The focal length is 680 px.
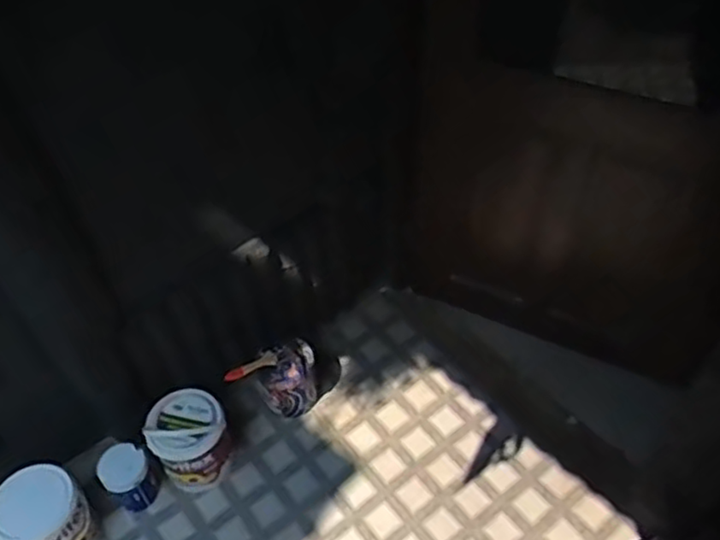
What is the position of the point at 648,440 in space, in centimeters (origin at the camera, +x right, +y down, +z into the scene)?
(83.9, 49.6, 196.6)

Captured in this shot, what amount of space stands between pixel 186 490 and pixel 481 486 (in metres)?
0.743

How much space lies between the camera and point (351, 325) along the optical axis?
6.730 ft

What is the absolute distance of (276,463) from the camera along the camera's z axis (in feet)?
5.796

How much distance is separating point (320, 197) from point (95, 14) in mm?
809

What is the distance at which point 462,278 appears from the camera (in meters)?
2.068

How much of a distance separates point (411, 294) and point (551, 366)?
0.486 m

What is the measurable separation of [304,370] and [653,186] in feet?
3.087

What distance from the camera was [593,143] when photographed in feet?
4.756

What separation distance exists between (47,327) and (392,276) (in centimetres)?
102.6

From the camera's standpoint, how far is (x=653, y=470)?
1.614 meters

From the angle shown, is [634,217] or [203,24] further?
[203,24]

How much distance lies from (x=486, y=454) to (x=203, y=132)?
1.216m

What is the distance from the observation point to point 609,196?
5.197 ft

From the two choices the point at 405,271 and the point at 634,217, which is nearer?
the point at 634,217

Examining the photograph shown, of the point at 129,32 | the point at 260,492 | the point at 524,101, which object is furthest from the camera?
the point at 129,32

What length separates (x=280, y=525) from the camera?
166.0 cm

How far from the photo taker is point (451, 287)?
2.112m

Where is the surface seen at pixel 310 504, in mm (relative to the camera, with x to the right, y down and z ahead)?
(-123, 588, 1694)

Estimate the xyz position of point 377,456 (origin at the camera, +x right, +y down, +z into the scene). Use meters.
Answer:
(0.046, 0.493, 1.786)

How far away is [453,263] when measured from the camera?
204.0 centimetres

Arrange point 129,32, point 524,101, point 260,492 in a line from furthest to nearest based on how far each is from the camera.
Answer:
point 129,32
point 260,492
point 524,101

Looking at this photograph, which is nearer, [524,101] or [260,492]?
[524,101]
